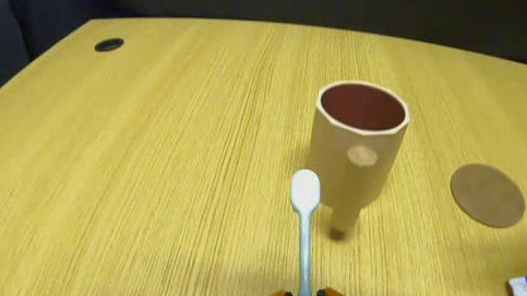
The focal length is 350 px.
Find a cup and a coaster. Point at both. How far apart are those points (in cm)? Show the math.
Cup: at (361, 111), depth ≈ 29.0 cm
Coaster: at (488, 196), depth ≈ 31.8 cm
Gap in the image plane ≈ 16.2 cm
Depth gap = 31.8 - 29.0 = 2.8 cm
Straight-line distance = √(gap in the image plane² + depth gap²) = √(16.2² + 2.8²) = 16.4 cm
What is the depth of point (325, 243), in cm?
26.8
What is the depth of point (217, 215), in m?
0.28
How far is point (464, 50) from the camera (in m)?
0.59
